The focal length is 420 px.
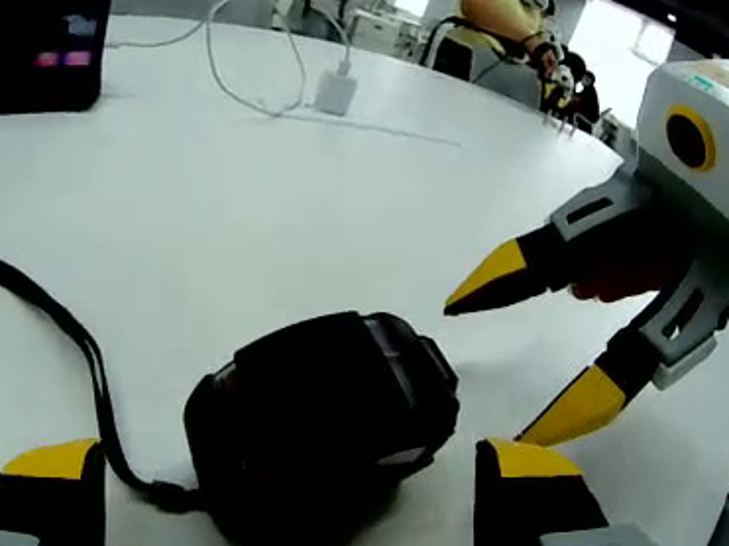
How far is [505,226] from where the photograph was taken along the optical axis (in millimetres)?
439

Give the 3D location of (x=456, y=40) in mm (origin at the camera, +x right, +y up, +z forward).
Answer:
(380, 872, 1376)

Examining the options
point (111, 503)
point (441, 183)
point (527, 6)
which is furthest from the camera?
point (527, 6)

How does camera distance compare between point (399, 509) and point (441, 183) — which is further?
point (441, 183)

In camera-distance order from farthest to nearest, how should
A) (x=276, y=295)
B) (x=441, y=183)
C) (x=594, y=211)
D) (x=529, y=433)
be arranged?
(x=441, y=183) > (x=276, y=295) > (x=594, y=211) > (x=529, y=433)

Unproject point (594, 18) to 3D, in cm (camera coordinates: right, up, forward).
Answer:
(363.9, 369.0, 467.0)

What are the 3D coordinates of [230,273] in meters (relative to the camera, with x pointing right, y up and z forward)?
(-0.080, -0.001, 0.240)

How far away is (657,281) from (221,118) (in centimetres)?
41.7

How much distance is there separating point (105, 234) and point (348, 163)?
10.13 inches

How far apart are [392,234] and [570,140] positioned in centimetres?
121.9

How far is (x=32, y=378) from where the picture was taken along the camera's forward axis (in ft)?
0.460

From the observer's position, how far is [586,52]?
4931 millimetres

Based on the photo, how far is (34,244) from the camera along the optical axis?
0.192 meters

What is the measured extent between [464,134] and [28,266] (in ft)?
2.217

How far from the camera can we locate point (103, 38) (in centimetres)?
31.2

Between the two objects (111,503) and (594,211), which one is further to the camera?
(594,211)

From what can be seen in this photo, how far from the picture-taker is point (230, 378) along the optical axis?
106 millimetres

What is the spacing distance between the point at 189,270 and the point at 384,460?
17.4 cm

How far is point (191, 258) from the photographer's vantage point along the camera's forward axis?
9.35 inches

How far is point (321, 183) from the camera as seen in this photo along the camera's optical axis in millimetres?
361

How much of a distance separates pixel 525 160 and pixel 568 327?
1.613ft

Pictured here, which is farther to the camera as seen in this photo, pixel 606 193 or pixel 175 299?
pixel 175 299

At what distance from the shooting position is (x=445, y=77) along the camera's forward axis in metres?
1.219
